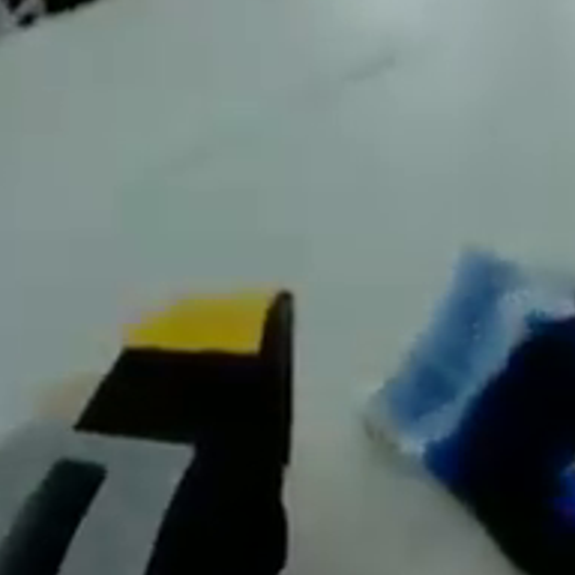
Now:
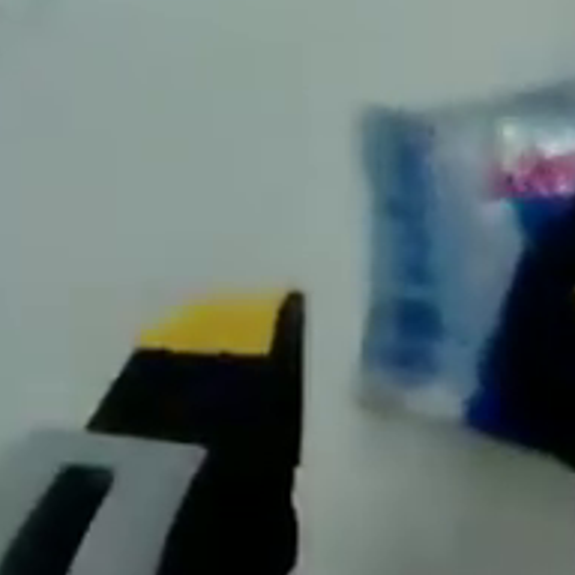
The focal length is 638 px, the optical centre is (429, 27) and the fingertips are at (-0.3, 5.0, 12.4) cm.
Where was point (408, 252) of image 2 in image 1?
[456, 342]
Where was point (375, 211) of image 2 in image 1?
[445, 308]
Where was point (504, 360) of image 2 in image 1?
[479, 419]
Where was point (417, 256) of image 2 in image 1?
[462, 347]
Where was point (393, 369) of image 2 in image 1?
[406, 417]
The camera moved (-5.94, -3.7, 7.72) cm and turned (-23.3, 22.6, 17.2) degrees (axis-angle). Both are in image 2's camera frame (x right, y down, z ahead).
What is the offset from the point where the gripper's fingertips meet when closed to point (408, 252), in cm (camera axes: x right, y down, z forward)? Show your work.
In image 1: (456, 342)
Lens distortion: too large to triangulate
Depth by eye ≈ 18.5 cm
Right of the camera ≈ -0.6 cm
Down from the camera ≈ 6.8 cm
From the fingertips = (right, down, depth) − fingertips = (-0.6, 6.8, 18.5) − (-0.3, 5.0, 12.4) = (-0.3, 1.8, 6.1) cm
Between the fingers? no
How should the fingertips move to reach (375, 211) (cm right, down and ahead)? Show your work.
In image 1: (445, 308)
Lens distortion: too large to triangulate
Depth by eye ≈ 19.1 cm
Right of the camera ≈ -1.7 cm
Down from the camera ≈ 5.7 cm
From the fingertips = (right, down, depth) − fingertips = (-1.7, 5.7, 19.1) − (-0.3, 5.0, 12.4) = (-1.4, 0.7, 6.7) cm
Between the fingers? no
